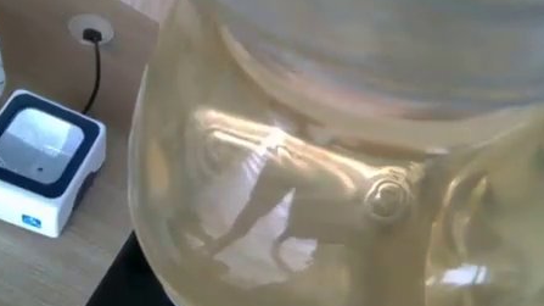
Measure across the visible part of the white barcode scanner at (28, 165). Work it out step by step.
Actual size ~ 12.6 cm
Opposite edges: (5, 221), (55, 103)
Apparent size = sqrt((55 - 5)**2 + (221 - 103)**2) = 128 px
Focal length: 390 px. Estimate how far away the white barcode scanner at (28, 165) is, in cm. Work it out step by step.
Distance from the camera = focal length * actual size / apparent size = 390 * 12.6 / 128 = 38.4 cm
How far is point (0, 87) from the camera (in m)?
0.438
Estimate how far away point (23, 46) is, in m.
0.493
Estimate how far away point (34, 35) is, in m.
0.508
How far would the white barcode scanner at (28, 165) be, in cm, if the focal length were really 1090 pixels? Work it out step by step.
Distance from the camera = focal length * actual size / apparent size = 1090 * 12.6 / 128 = 107.3 cm
